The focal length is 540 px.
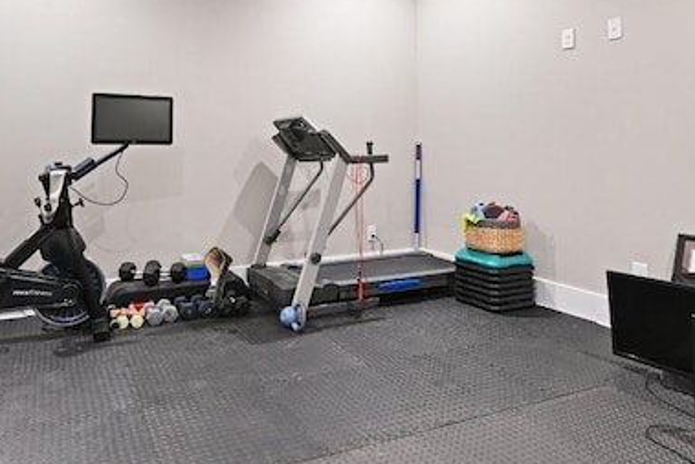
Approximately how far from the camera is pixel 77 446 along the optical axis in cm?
230

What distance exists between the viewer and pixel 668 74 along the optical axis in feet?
12.1

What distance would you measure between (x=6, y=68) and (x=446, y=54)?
389cm

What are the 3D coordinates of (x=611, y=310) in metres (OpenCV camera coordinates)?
(1.43, 0.41, 3.37)

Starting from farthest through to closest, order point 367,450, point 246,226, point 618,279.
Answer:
point 246,226
point 618,279
point 367,450

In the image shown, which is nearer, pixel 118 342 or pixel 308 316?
pixel 118 342

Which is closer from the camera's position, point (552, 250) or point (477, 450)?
point (477, 450)

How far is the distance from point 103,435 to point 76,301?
140 centimetres

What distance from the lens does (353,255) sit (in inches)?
213

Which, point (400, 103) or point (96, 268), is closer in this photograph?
point (96, 268)

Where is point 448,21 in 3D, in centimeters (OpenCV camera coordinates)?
(94, -202, 520)

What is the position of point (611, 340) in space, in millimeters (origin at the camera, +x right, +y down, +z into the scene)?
(1521, 614, 3599)

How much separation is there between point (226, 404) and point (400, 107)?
3702 mm

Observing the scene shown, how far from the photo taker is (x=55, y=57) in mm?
3819

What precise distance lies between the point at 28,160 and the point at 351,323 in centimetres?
276

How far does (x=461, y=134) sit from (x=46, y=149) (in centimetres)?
364

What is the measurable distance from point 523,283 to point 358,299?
4.24 feet

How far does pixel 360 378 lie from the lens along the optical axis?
3.19 meters

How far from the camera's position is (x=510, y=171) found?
480 cm

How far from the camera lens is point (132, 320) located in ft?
12.4

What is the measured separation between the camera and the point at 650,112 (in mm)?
3818

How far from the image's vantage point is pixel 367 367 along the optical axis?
3350mm

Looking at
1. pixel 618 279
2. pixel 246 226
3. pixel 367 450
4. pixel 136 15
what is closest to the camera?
pixel 367 450
